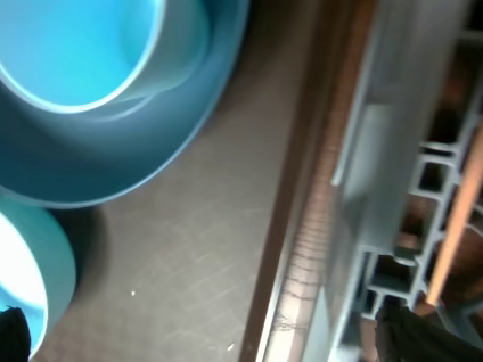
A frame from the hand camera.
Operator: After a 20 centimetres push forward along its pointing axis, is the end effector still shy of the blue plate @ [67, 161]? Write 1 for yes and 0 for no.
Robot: 0
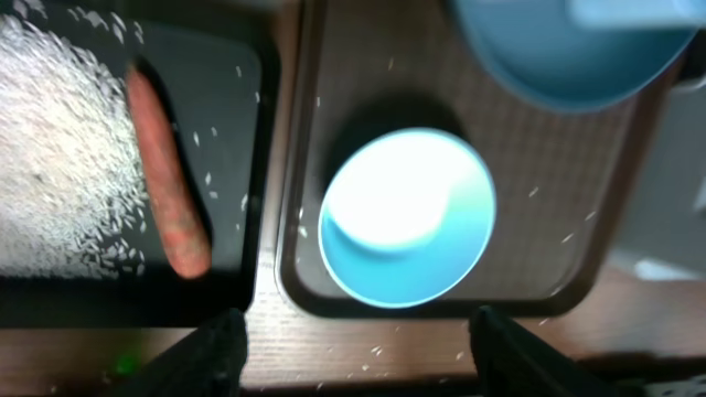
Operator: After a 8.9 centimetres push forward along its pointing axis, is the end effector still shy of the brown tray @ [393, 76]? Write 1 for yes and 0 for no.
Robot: 1
